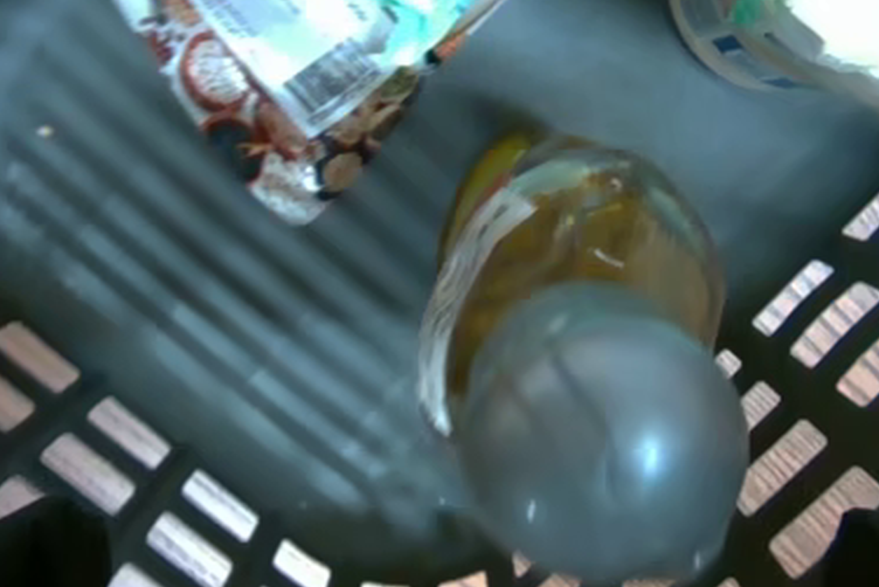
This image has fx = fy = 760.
**Question:** Are my finger tips less than 5 in off from the basket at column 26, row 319?
Options: Yes | No
**Answer:** No

